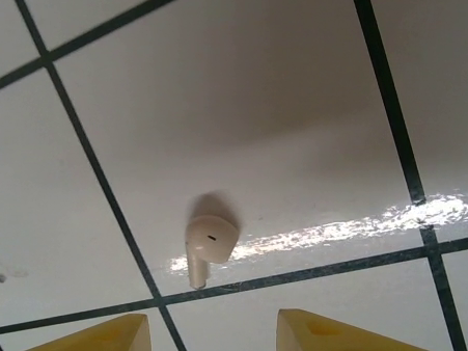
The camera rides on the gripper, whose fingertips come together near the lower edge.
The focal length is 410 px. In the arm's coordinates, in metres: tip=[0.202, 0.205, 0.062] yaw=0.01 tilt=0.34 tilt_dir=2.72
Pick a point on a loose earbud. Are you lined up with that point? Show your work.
Loose earbud: at (208, 238)
Spot straight below the gripper: (258, 235)
Gap right in the image ~ -0.015 m
Gap up in the image ~ 0.001 m
Image right, in the arm's axes = (cos(yaw), sin(yaw)) = (cos(0.01), sin(0.01)) = (1.000, 0.010)
Image up, in the arm's axes = (-sin(yaw), cos(yaw)) = (-0.010, 1.000)
Move = gap right * image right + gap up * image up = -0.015 * (1.000, 0.010) + 0.001 * (-0.010, 1.000) = (-0.015, 0.001) m
New position = tip + move = (0.202, 0.205) + (-0.015, 0.001) = (0.187, 0.206) m
Length of the move = sqrt((-0.015)**2 + 0.001**2) = 0.015 m
Lined up (within 0.02 m)? 0.015 < 0.02, so yes
